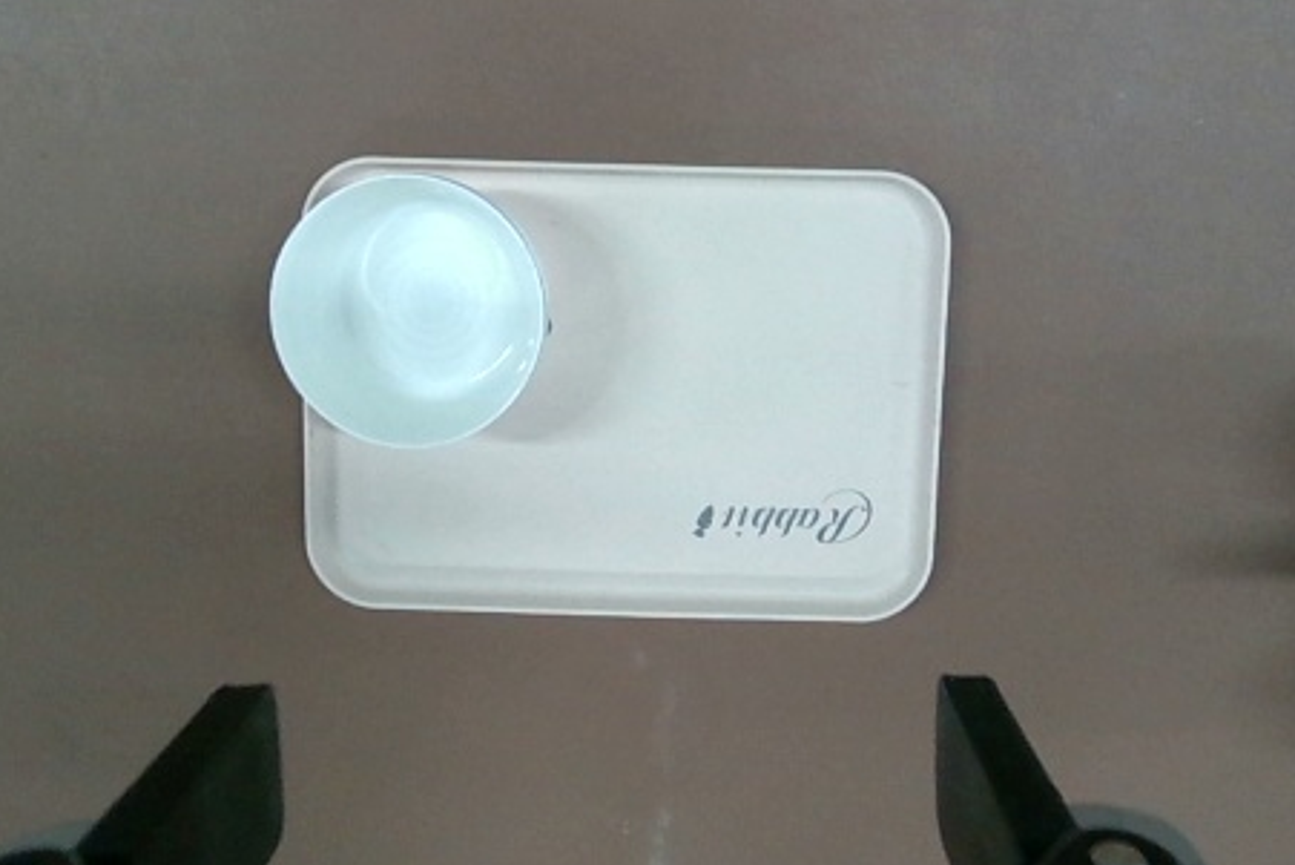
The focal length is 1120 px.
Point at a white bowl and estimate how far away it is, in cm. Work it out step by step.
Location: (409, 297)
Opposite edges: (309, 213), (506, 410)
Size in the image = √((506 - 309)² + (410 - 213)²) = 279 px
Physical size ≈ 12.0 cm
Depth = focal length · physical size / size in the image = 1120 · 12.0 / 279 = 48.2 cm
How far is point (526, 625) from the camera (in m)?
0.554
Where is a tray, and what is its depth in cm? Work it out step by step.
Location: (716, 446)
Opposite edges: (618, 612), (630, 167)
Size in the image = √((630 - 618)² + (612 - 167)²) = 445 px
Physical size ≈ 21.9 cm
Depth = focal length · physical size / size in the image = 1120 · 21.9 / 445 = 55.1 cm
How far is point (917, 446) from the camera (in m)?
0.542
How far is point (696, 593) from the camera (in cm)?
55.0
